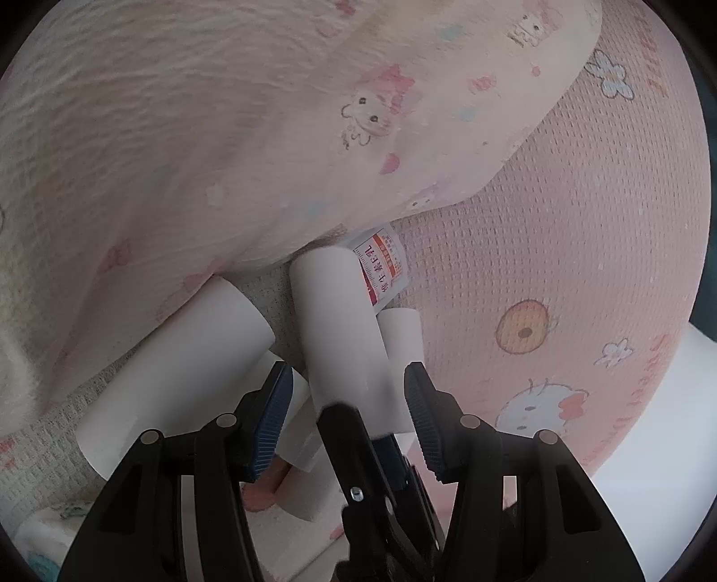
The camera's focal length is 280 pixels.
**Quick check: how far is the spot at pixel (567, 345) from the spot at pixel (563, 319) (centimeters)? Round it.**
5 centimeters

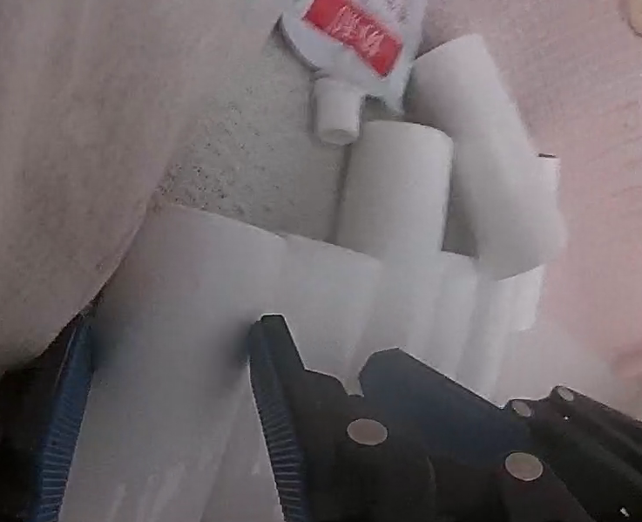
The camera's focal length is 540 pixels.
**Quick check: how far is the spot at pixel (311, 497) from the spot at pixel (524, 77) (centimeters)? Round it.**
25 centimeters

